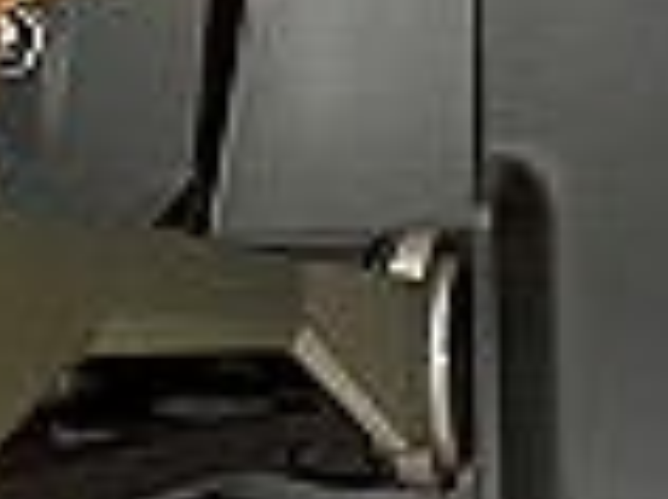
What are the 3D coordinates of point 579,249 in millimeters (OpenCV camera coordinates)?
(124, 0, 407)

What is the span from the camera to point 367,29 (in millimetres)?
528

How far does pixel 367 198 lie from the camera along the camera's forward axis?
489 millimetres

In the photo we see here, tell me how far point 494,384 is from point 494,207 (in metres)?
0.10

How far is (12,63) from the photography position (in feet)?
1.92

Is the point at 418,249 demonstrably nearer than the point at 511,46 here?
Yes

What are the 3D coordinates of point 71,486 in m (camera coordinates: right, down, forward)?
(-0.064, 0.058, 0.182)

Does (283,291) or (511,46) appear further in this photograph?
(511,46)

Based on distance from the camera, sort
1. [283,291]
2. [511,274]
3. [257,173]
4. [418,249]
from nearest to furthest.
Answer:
1. [283,291]
2. [418,249]
3. [511,274]
4. [257,173]

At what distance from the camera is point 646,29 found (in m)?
0.42

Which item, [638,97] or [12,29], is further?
[12,29]

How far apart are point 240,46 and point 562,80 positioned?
236mm

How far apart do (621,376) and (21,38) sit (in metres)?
0.49

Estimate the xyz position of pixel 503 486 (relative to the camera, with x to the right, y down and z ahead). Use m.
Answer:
(0.078, 0.111, 0.374)

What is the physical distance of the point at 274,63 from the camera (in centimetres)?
54.5

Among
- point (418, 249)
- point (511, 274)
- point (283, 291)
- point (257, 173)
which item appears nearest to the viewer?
point (283, 291)

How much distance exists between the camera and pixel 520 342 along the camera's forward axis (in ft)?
1.30

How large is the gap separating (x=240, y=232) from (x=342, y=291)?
0.772 ft

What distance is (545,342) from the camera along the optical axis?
397mm

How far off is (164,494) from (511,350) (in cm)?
22.5

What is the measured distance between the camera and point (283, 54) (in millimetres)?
545

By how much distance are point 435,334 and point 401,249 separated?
0.04m

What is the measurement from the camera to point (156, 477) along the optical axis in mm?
213
